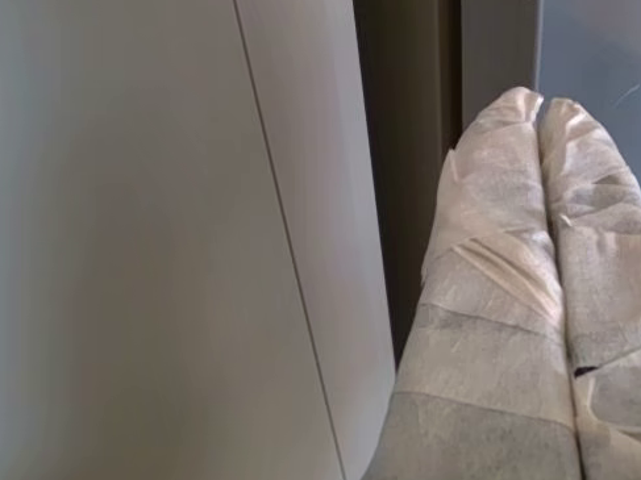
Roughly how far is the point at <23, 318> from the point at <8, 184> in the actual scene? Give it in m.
0.059
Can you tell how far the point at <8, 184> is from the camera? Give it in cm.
30.6
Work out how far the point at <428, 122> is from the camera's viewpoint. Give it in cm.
47.3
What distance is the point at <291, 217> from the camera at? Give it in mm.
445
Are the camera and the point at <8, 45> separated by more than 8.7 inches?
yes
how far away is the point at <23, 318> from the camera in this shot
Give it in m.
0.342
